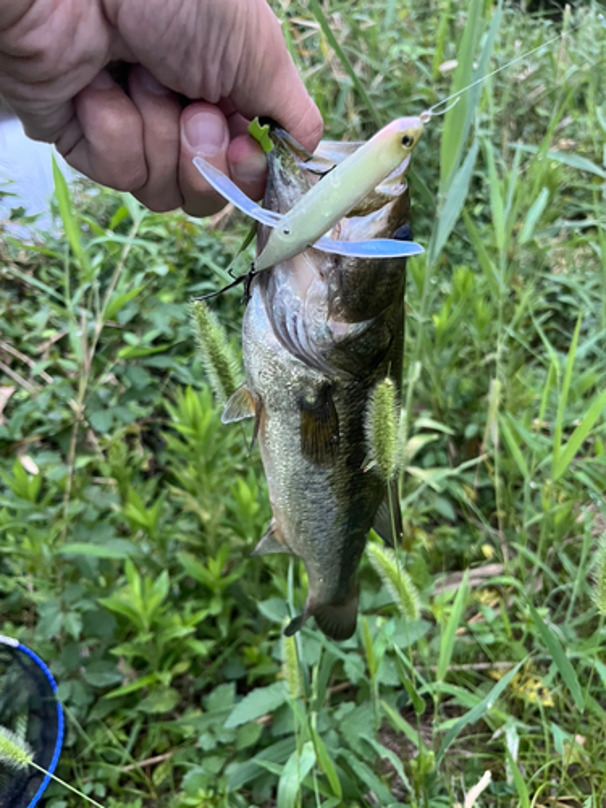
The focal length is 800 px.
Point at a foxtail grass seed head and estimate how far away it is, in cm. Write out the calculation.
Location: (383, 429)
Edge pixels: (383, 378), (387, 480)
Size in pixels = sqrt((387 - 383)^2 + (480 - 378)^2) = 102 px
True size: about 5.0 cm
Depth = focal length * true size / size in pixels = 800 * 5.0 / 102 = 39.2 cm
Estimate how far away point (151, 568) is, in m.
0.621
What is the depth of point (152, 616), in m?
0.553
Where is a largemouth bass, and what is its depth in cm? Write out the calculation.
Location: (325, 382)
Edge pixels: (320, 624), (330, 144)
Size in pixels = sqrt((330 - 320)^2 + (624 - 144)^2) = 480 px
True size: about 26.2 cm
Depth = focal length * true size / size in pixels = 800 * 26.2 / 480 = 43.7 cm
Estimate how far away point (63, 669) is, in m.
0.577
